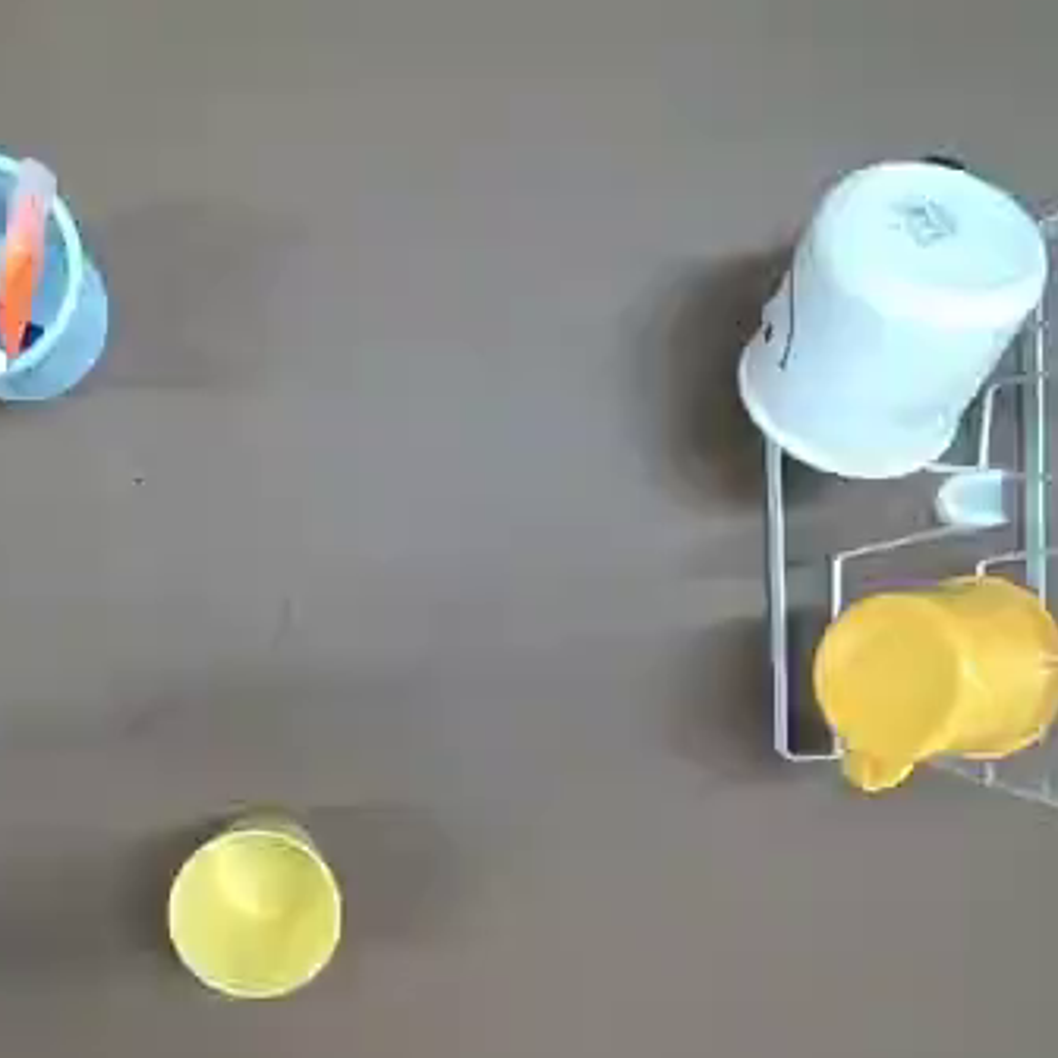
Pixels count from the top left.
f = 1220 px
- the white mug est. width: 9 cm
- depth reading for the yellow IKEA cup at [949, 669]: 45 cm
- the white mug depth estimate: 44 cm
